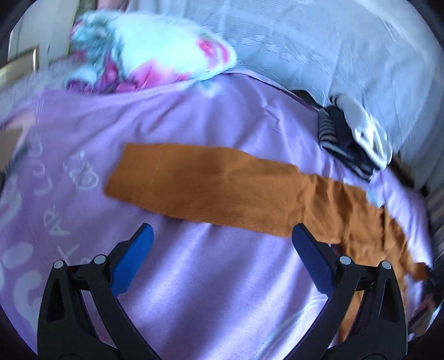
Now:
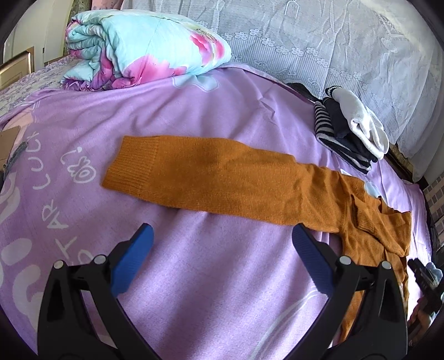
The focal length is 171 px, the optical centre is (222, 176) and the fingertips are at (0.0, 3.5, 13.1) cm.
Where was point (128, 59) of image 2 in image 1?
[133, 62]
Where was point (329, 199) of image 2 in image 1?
[331, 209]
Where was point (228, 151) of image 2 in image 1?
[232, 161]
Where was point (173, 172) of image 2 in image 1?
[177, 181]
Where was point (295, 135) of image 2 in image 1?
[299, 144]
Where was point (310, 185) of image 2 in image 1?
[313, 196]
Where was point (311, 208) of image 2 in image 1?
[314, 219]
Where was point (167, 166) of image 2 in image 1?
[171, 175]
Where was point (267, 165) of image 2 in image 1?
[271, 175]
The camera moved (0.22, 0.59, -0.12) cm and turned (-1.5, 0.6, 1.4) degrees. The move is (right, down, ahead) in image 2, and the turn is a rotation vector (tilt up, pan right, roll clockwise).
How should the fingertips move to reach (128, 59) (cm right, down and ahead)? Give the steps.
Same point in image 1: (133, 62)
Lens distortion: too large to triangulate
Depth by eye ≈ 17.9 cm
Right of the camera ≈ -13.9 cm
Down from the camera ≈ -17.4 cm
From the fingertips = (right, down, depth) − fingertips = (-13.9, -17.4, 17.9) − (0.0, 3.5, 13.1) = (-13.9, -20.9, 4.8) cm
Between the fingers? no
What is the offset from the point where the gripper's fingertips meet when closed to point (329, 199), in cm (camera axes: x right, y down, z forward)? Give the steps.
Same point in image 1: (331, 209)
Lens distortion: too large to triangulate
Depth by eye ≈ 20.1 cm
Right of the camera ≈ 14.9 cm
Down from the camera ≈ 3.2 cm
From the fingertips = (right, down, depth) − fingertips = (14.9, 3.2, 20.1) − (0.0, 3.5, 13.1) = (14.9, -0.3, 7.0) cm
Between the fingers? no
